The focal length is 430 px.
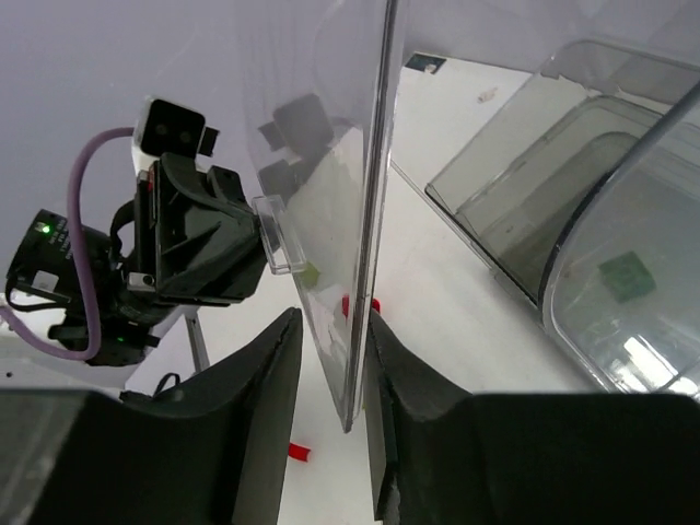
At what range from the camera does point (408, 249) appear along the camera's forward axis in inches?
23.62

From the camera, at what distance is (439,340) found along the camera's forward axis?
49.7cm

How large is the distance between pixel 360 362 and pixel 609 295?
13.70 inches

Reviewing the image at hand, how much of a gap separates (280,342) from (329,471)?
1.507ft

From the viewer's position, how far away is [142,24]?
2.212ft

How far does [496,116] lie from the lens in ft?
1.991

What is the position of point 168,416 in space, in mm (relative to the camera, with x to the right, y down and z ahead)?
(-18, 15, 43)

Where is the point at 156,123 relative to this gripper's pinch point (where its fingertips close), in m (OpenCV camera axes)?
(-0.135, -0.123, 0.160)

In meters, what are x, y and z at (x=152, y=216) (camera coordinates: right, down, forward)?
(-0.131, -0.035, 0.282)

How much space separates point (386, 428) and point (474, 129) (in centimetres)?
63.4

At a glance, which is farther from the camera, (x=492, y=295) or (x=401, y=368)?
(x=492, y=295)

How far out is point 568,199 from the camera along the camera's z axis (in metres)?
0.472

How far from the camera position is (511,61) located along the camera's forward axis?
0.620m

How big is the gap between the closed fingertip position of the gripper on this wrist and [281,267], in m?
0.069

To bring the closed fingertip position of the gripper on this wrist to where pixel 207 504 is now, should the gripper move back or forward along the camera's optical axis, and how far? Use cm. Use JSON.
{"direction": "back", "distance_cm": 8.9}

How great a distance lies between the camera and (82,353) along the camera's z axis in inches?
14.16

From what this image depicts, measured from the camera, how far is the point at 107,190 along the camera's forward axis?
0.771 m

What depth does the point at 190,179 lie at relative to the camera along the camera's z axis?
0.936ft

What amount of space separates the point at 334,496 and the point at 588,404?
520 mm

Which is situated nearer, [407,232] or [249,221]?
[249,221]

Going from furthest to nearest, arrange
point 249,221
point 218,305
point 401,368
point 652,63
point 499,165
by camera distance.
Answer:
point 499,165
point 652,63
point 218,305
point 249,221
point 401,368

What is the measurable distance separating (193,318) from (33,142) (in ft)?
1.425

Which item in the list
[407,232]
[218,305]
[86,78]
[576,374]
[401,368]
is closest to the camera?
[401,368]

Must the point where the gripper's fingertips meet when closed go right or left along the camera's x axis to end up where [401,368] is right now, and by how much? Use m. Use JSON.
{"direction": "right", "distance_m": 0.017}

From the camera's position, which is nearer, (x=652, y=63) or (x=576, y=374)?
(x=576, y=374)

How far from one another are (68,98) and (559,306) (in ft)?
2.531

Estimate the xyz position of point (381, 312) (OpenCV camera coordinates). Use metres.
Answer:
(0.041, 0.058, 0.575)
